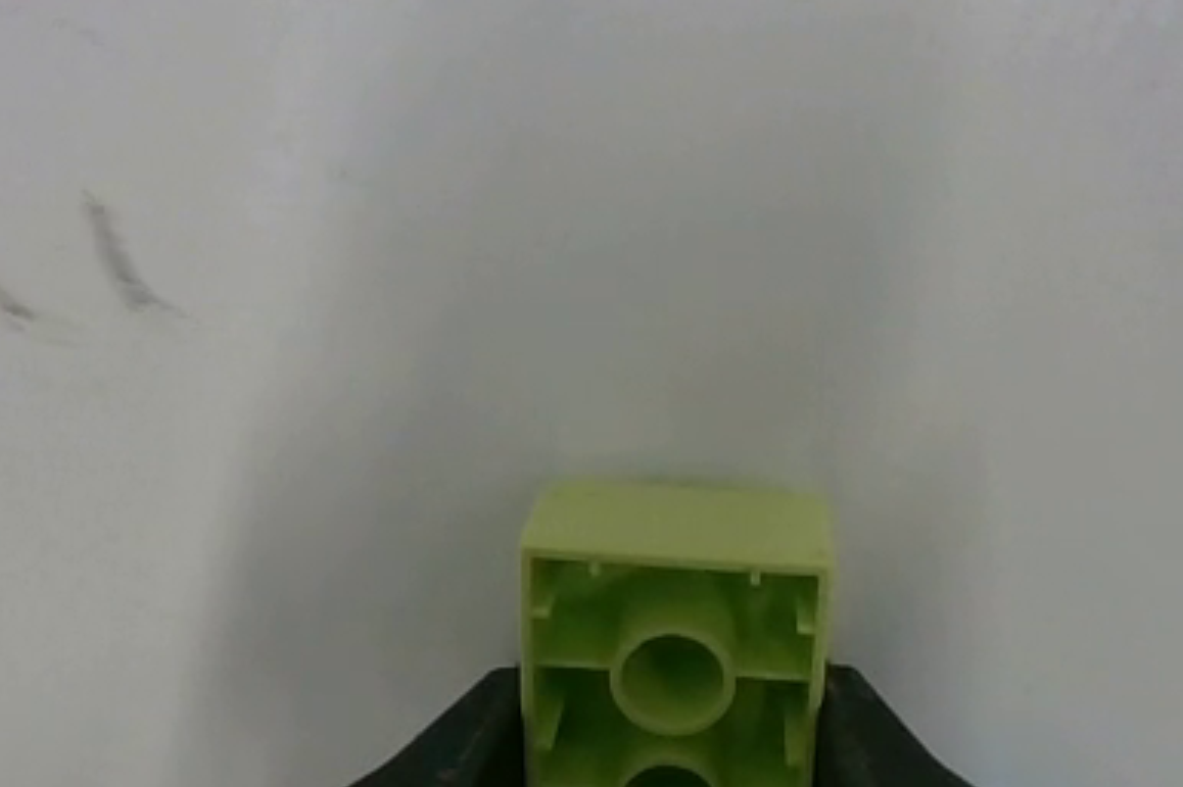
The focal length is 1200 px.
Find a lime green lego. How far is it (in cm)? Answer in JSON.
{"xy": [672, 678], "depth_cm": 12.8}
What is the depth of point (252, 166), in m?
0.126
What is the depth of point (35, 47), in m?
0.122
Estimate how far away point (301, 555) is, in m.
0.144
